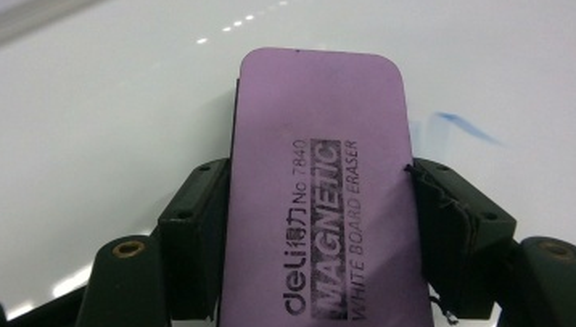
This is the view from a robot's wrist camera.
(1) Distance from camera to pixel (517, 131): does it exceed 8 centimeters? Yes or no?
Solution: Yes
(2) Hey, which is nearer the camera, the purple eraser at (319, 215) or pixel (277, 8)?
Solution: The purple eraser at (319, 215) is closer to the camera.
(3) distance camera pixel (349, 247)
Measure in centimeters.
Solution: Depth: 8.0 centimeters.
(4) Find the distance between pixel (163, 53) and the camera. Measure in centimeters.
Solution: Somewhere near 14.6 centimeters.
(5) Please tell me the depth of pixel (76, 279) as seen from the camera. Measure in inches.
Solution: Pixel (76, 279) sits about 4.3 inches away.
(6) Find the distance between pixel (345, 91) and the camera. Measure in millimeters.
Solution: It's roughly 97 millimeters from the lens.
